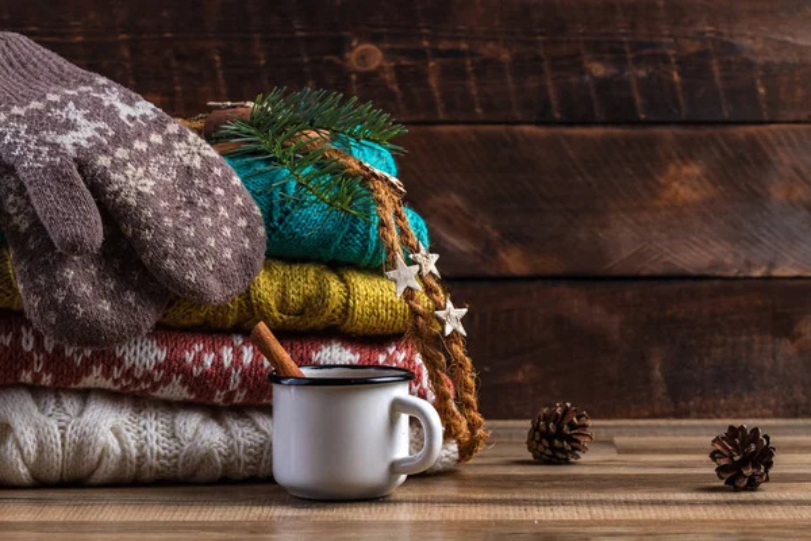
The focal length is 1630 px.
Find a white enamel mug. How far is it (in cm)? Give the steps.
Pixel: (349, 432)
Edges: (273, 434), (441, 428)
Apparent span = √((441 − 273)² + (434 − 428)²) = 168 px
True span ≈ 10.1 cm
Distance = focal length × true span / apparent span = 1630 × 10.1 / 168 = 98.0 cm
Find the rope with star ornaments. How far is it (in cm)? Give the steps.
Pixel: (395, 240)
Edges: (260, 96), (487, 434)
Apparent span = √((487 − 260)² + (434 − 96)²) = 407 px
True span ≈ 26.3 cm
Distance = focal length × true span / apparent span = 1630 × 26.3 / 407 = 105.3 cm
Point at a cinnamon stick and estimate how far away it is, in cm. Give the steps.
Pixel: (275, 352)
Edges: (254, 327), (295, 376)
Apparent span = √((295 − 254)² + (376 − 327)²) = 64 px
True span ≈ 3.9 cm
Distance = focal length × true span / apparent span = 1630 × 3.9 / 64 = 99.3 cm
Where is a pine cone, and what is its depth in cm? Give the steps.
Pixel: (560, 434)
Edges: (529, 448), (590, 419)
Apparent span = √((590 − 529)² + (448 − 419)²) = 68 px
True span ≈ 4.6 cm
Distance = focal length × true span / apparent span = 1630 × 4.6 / 68 = 110.3 cm
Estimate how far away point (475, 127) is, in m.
1.33
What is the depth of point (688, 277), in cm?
134.3
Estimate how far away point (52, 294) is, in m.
0.97
